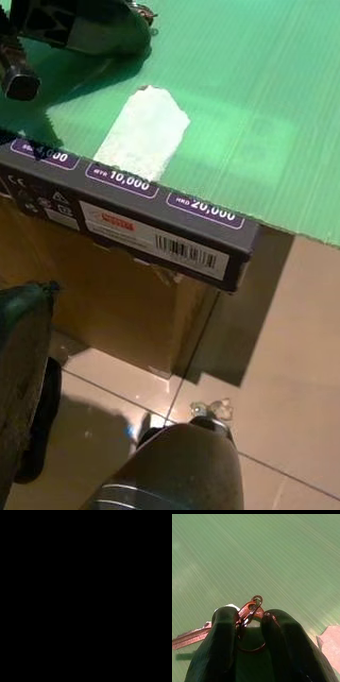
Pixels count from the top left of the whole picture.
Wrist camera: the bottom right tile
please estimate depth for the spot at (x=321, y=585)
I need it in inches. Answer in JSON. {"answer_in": 5.1}
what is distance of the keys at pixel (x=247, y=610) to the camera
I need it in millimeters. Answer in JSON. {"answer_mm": 123}
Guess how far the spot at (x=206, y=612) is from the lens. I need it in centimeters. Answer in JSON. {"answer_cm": 12.3}
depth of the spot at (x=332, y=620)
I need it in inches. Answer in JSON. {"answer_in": 4.6}
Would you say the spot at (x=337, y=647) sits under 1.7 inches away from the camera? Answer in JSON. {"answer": false}
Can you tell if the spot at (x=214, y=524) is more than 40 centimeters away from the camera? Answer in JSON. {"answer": false}
